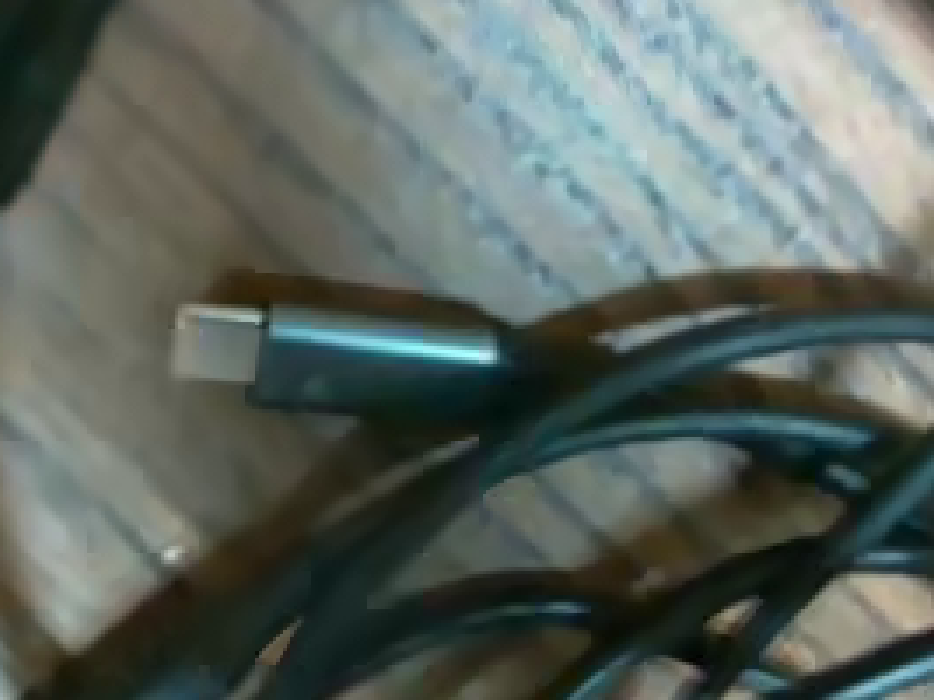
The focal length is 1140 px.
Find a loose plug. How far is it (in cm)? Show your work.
Position in the image: (351, 348)
Endpoints: (172, 353), (525, 375)
Size in the image = √((525 − 172)² + (375 − 353)²) = 354 px
Actual size ≈ 3.2 cm
Distance = focal length × actual size ÷ size in the image = 1140 × 3.2 ÷ 354 = 10.3 cm
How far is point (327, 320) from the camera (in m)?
0.101
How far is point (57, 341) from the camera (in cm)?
10.4
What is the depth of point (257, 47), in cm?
9.9
